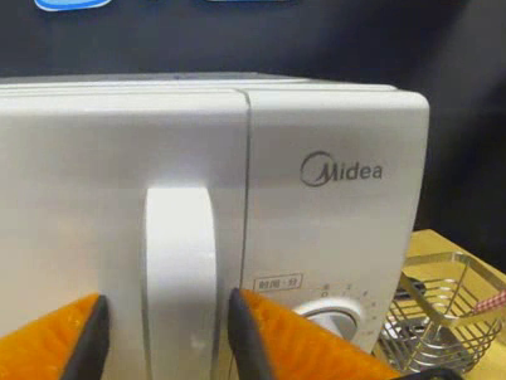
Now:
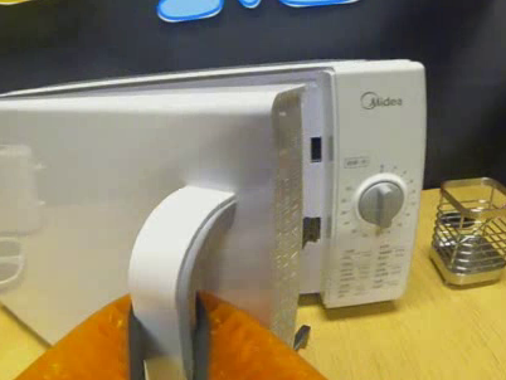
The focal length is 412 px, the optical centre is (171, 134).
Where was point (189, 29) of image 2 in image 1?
[71, 21]
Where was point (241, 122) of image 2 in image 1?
moved
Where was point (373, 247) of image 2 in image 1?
out of view
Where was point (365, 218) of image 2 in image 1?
hidden
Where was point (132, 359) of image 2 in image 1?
on the gripper
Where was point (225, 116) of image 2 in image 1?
moved
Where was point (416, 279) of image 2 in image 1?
out of view
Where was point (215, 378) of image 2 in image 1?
on the gripper
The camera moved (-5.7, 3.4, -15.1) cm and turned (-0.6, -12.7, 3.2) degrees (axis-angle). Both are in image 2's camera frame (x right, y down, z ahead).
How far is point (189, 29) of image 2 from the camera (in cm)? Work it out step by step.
In image 1: (71, 21)
Lens distortion: too large to triangulate
Estimated depth: about 64.3 cm
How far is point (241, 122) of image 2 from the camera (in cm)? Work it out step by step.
In image 1: it moved, so can't triangulate
Estimated depth: about 11.9 cm
